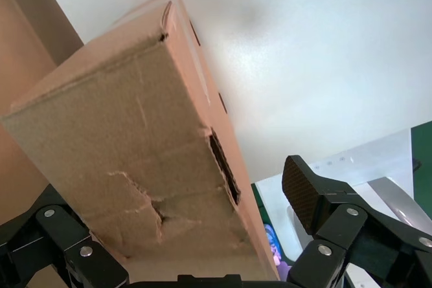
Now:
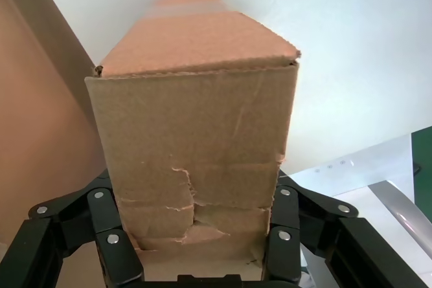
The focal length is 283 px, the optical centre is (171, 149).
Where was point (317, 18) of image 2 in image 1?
[316, 13]
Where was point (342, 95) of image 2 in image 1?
[341, 90]
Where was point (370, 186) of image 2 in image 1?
[370, 182]
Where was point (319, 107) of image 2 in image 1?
[318, 102]
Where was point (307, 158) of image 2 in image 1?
[306, 154]
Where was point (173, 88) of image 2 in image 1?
moved
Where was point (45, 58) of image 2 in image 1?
[44, 54]
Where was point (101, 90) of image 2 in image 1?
moved
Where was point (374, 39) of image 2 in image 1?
[372, 33]
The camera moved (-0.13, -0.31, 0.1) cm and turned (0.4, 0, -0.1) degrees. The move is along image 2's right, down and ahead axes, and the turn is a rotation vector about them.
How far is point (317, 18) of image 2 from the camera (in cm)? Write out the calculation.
Match in image 1: (316, 13)
Lens distortion: small
Without the rotation = (316, 13) rotated by (-0.4, 0, 0.1) degrees = (316, 16)
Shift in y = 16 - 18 = -2 px, too small to triangulate
Depth by eye ≈ 27.5 cm
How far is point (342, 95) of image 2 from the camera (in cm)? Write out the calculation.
Match in image 1: (341, 90)
Lens distortion: small
Without the rotation = (341, 90) rotated by (-0.4, 0, 0.1) degrees = (341, 92)
Shift in y = 92 - 95 = -3 px, too small to triangulate
Depth by eye ≈ 31.5 cm
